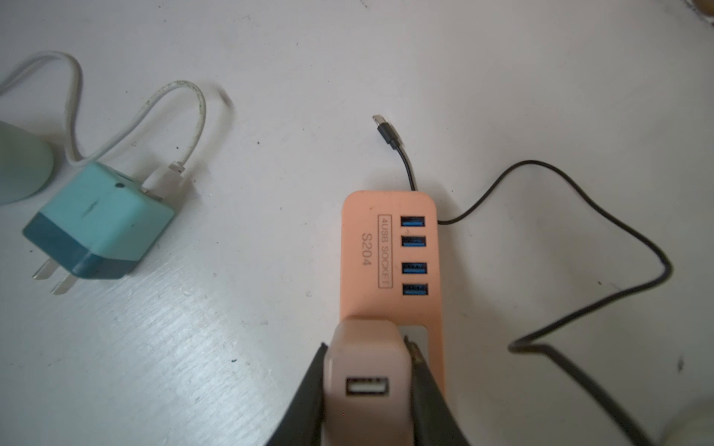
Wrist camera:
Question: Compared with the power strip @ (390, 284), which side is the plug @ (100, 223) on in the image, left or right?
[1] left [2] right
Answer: [1] left

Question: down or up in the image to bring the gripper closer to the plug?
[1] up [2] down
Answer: [1] up

